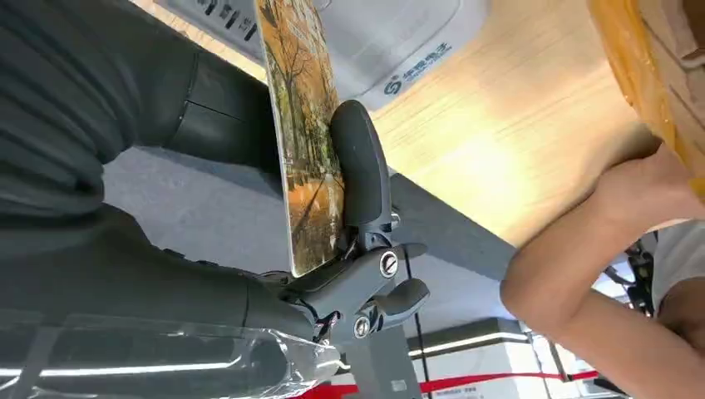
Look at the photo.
The camera sees pixel (362,25) at a depth of 14 centimetres.
The actual distance between pixel (592,327) and the sensor at (391,42) is close to 48 centimetres.
The sensor at (391,42) sits 15 centimetres from the camera.
In the real scene, pixel (579,236) and pixel (623,333) are separated by 19 centimetres, point to point.
The distance from the camera to pixel (682,289) is 58 centimetres.
Pixel (682,289) lies at a distance from pixel (549,248) of about 36 centimetres.
Relative to pixel (579,236), pixel (623,333) is further back by 8 centimetres.
